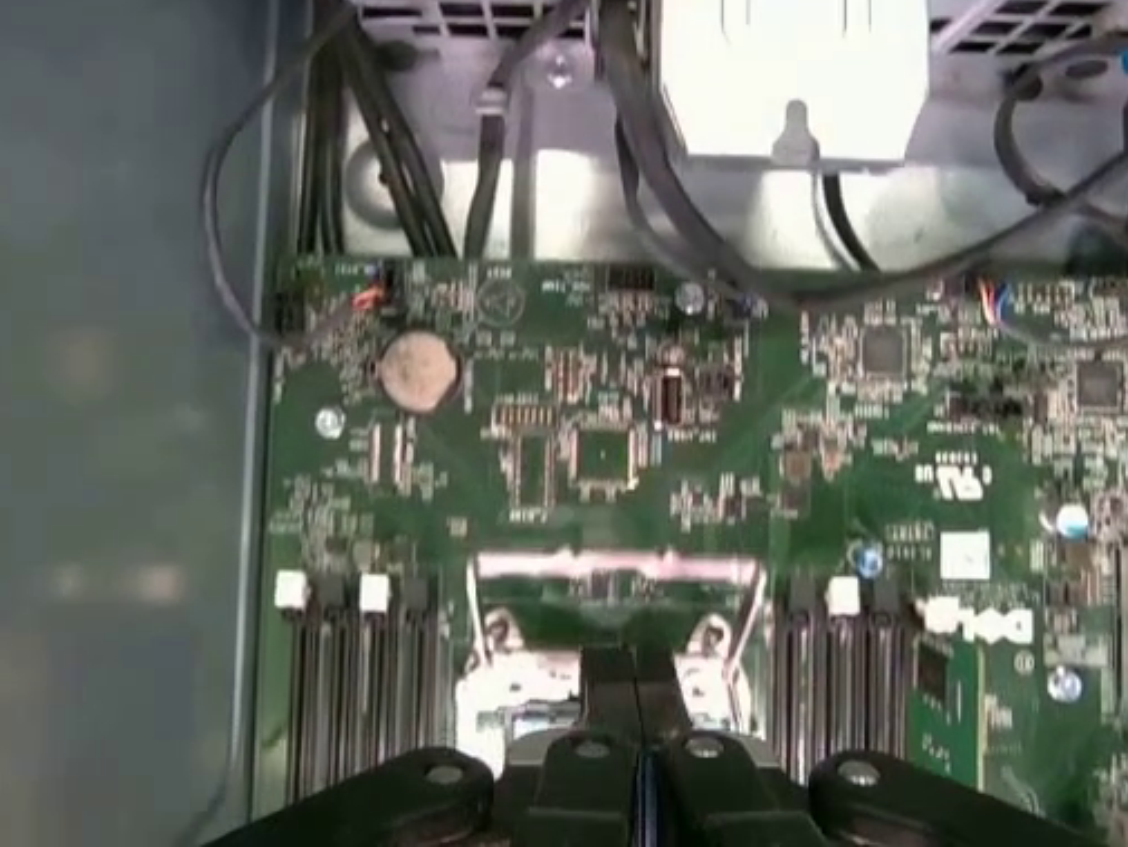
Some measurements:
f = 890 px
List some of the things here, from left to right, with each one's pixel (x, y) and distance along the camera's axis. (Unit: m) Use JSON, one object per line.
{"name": "black memory slot", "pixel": [300, 629], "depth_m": 0.226}
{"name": "black memory slot", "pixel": [307, 729], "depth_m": 0.226}
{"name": "black memory slot", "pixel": [327, 638], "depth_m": 0.227}
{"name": "black memory slot", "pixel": [365, 691], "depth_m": 0.227}
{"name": "black cable", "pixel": [392, 135], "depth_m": 0.247}
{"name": "black memory slot", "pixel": [436, 678], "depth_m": 0.228}
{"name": "black cable", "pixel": [836, 213], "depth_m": 0.241}
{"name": "black memory slot", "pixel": [840, 653], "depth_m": 0.227}
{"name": "black memory slot", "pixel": [883, 727], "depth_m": 0.225}

